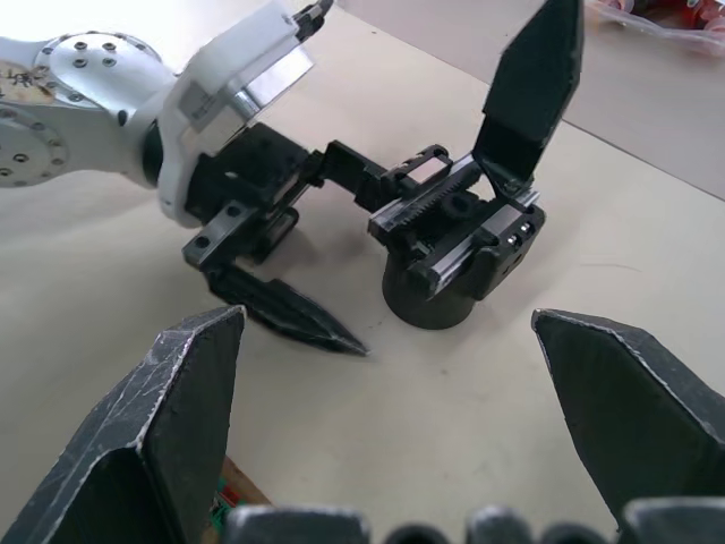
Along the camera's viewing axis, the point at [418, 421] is 18.5 cm out.
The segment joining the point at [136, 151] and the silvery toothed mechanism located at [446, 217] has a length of 14.7 cm.
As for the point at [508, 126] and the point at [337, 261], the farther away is the point at [337, 261].
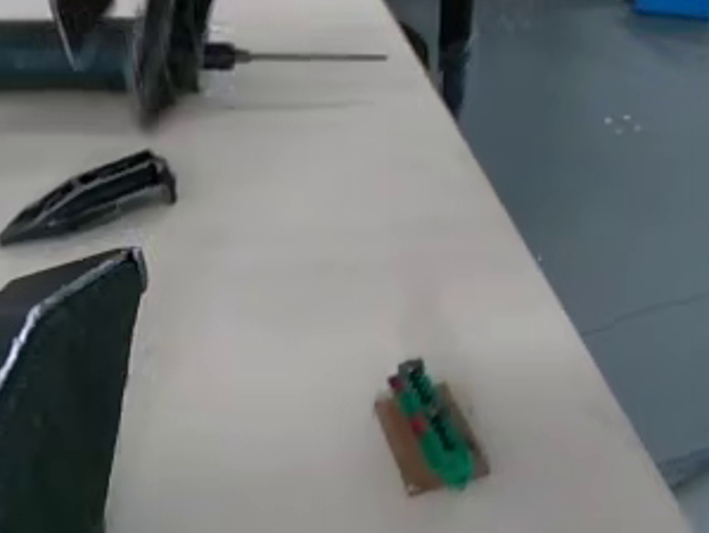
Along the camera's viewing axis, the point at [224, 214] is 41.7 cm out.
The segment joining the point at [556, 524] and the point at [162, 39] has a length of 27.6 cm.
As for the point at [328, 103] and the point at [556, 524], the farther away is the point at [328, 103].
